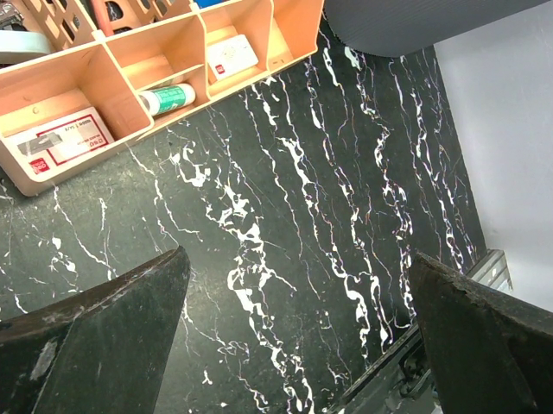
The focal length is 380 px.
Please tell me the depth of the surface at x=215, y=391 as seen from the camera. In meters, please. 0.370 meters from the camera.
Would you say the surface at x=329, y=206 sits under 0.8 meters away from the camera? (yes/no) yes
